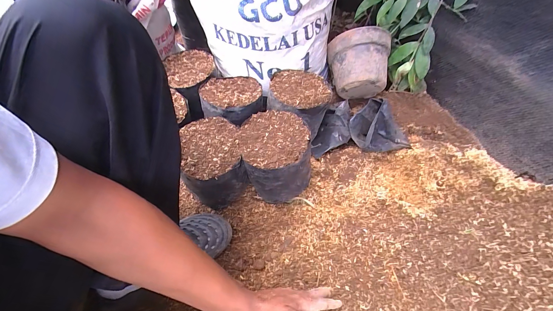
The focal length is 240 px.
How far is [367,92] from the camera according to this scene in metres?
0.735

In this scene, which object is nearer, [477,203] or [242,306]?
[242,306]

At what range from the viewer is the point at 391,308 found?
1.278ft

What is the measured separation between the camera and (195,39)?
0.865m

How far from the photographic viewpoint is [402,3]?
0.651 m

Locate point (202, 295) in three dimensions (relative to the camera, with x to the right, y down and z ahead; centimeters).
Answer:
(-9.3, 17.7, 30.8)

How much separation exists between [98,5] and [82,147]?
140mm

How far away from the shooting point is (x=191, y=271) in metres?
0.297

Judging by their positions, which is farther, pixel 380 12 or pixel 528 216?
pixel 380 12

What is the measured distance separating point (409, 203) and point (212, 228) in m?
0.429

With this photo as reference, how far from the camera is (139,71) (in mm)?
260

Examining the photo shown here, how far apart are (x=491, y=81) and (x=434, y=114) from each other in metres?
0.165

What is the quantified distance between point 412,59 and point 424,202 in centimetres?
41.3

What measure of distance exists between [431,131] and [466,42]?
25.3cm

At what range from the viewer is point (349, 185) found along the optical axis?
1.989 ft

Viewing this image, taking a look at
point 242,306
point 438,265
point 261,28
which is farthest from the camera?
point 261,28

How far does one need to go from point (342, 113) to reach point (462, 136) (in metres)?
0.381

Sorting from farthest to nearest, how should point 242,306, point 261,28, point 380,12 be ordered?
1. point 380,12
2. point 261,28
3. point 242,306

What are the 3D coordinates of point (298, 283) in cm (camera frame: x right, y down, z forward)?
(4.4, 25.0, 47.7)

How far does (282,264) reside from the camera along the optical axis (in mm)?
515

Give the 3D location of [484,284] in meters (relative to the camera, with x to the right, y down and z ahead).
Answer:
(0.331, 0.205, 0.388)

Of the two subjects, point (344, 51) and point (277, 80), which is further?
point (344, 51)

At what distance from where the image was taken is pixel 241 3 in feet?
1.894
